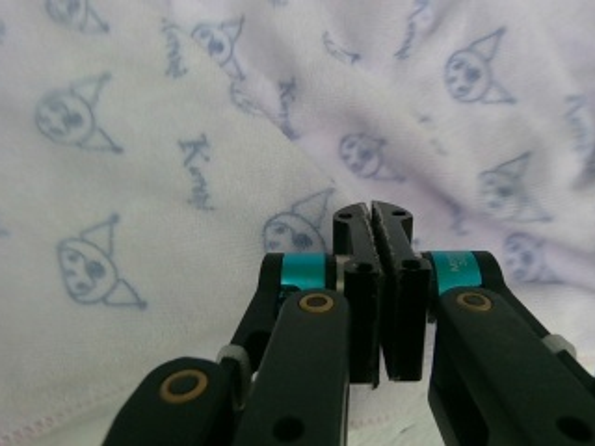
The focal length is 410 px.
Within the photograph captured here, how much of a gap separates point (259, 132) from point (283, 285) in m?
0.086

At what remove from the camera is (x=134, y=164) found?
15.7 cm

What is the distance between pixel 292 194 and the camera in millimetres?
156

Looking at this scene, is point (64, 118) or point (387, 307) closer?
point (387, 307)

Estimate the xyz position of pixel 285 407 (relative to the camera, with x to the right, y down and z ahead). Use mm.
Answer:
(-1, 23, 51)

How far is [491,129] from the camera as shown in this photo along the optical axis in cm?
16.2

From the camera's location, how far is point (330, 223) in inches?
6.15

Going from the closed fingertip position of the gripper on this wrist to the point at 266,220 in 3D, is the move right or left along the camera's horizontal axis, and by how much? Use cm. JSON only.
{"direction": "left", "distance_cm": 2.8}

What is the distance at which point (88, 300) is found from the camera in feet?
0.498

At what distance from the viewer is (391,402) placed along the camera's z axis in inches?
5.75

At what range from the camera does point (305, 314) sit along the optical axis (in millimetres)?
70

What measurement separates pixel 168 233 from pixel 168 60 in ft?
0.223

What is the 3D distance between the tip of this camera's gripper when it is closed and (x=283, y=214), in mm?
50

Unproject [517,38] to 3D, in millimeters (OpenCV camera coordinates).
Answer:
(95, -80, 167)

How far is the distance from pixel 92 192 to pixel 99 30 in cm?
6.4

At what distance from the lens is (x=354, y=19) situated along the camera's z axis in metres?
0.165

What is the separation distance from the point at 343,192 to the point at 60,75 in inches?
4.61

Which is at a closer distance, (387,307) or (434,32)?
(387,307)

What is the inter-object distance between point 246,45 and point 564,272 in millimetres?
161

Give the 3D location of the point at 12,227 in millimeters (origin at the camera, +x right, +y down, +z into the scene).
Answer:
(-104, 2, 155)

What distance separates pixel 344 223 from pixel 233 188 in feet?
0.207

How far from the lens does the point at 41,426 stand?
147 millimetres

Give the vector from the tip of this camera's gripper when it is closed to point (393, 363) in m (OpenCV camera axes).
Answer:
(0.003, 0.023, -0.027)

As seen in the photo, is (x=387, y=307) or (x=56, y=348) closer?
(x=387, y=307)

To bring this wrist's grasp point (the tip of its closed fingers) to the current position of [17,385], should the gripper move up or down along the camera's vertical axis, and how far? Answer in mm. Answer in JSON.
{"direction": "down", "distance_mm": 51}
